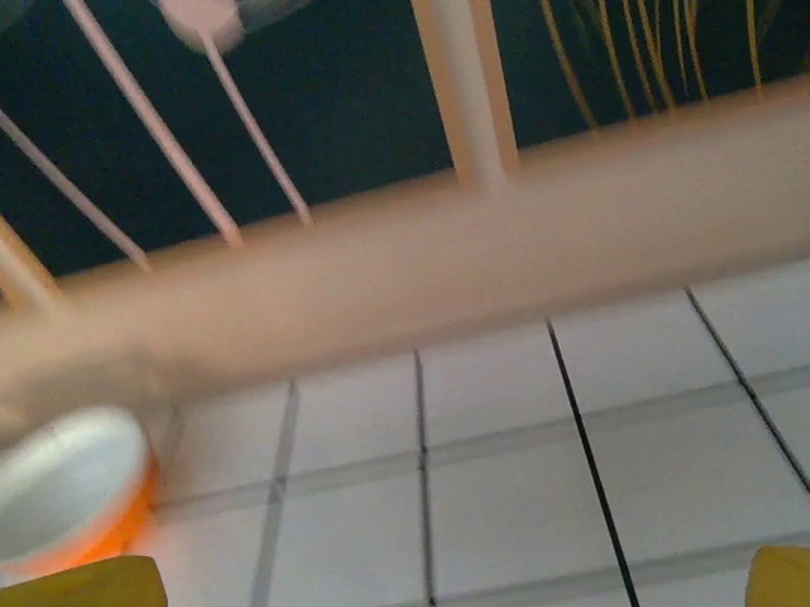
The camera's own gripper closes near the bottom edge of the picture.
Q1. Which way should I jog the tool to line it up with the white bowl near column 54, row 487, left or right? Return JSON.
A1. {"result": "left"}

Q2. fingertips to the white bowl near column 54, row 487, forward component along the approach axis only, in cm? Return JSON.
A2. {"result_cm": 25.5}

